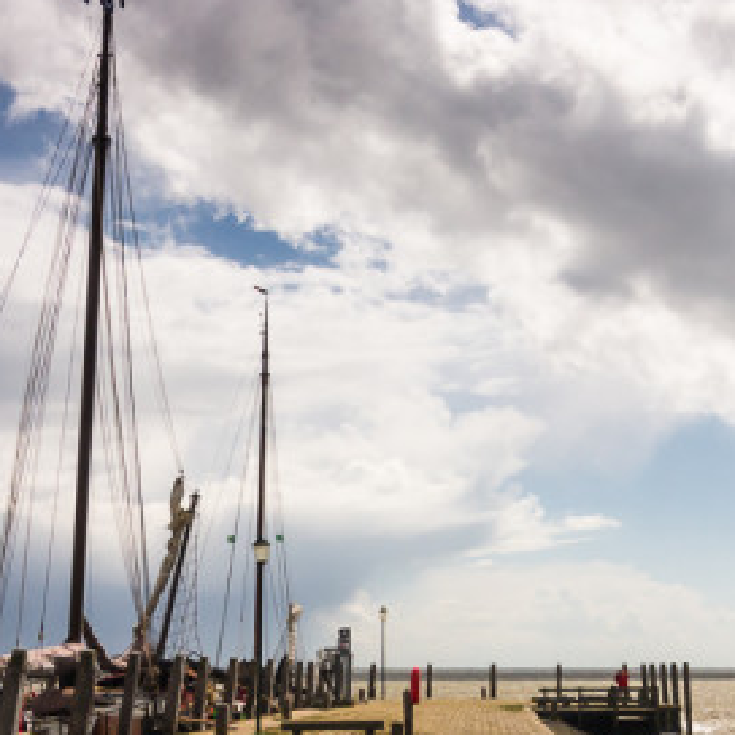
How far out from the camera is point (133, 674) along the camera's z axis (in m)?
26.2

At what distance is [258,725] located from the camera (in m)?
29.5

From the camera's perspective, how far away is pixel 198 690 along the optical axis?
34.5 metres

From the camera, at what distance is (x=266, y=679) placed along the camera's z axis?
43097mm

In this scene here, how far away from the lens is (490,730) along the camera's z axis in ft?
103

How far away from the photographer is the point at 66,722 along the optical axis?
27189mm

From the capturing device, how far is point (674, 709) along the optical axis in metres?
49.9

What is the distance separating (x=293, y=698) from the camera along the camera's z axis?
41.4 m

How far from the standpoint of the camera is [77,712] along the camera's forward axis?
78.8 ft
